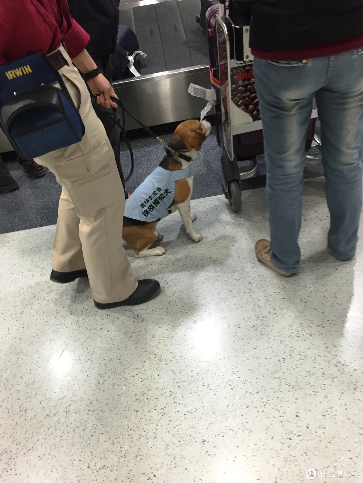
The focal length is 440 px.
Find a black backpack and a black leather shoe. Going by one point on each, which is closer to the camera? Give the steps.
Black backpack: pixel (123, 53), depth ≈ 298.1 cm
Black leather shoe: pixel (136, 296), depth ≈ 184.9 cm
Compare the depths: 184.9 < 298.1
Answer: black leather shoe
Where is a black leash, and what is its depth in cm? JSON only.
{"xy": [140, 124], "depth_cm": 184.4}
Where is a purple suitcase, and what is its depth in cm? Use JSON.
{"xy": [248, 139], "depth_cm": 214.5}
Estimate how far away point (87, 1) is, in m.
1.792
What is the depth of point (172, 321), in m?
1.788
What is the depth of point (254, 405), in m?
1.504
